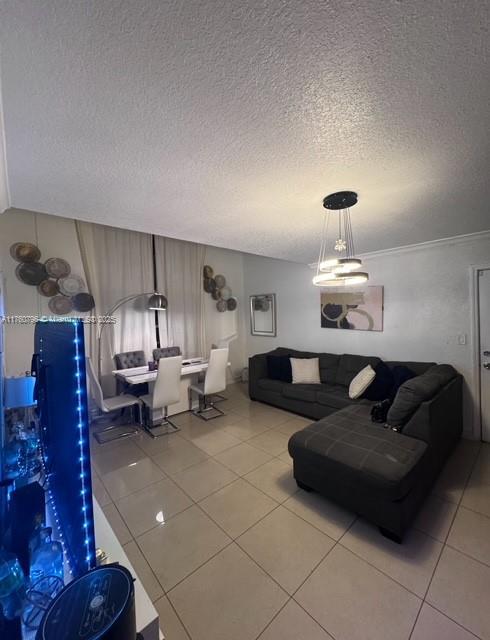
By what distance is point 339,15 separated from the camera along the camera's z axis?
2.51 ft

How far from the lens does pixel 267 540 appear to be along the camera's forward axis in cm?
175

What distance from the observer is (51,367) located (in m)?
0.93

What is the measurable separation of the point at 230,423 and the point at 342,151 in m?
3.27

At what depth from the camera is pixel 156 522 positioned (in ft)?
6.32

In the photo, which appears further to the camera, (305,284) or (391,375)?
(305,284)

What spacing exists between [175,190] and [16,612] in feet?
6.50

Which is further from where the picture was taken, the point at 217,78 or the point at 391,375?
the point at 391,375

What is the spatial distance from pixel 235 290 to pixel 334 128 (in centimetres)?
457

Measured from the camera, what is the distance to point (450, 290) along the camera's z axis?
10.4 ft

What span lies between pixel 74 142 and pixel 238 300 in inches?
181

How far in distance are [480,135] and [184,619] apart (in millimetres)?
2811

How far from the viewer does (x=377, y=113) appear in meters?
1.14

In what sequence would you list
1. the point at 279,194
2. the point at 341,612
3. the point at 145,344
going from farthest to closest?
the point at 145,344, the point at 279,194, the point at 341,612

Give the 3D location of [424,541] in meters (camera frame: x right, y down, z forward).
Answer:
(1.17, 1.45, 1.71)

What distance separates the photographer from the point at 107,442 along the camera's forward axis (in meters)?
3.13

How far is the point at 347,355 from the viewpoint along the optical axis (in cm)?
400

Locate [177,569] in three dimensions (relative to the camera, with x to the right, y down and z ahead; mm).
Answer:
(-404, 1494, 1572)

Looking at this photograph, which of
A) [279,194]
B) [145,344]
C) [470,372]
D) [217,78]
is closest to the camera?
[217,78]

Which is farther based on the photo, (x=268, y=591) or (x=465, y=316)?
(x=465, y=316)

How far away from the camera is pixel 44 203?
193 centimetres

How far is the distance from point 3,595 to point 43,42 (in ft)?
4.98

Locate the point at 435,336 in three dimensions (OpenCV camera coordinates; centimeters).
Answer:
(239, 21, 330)
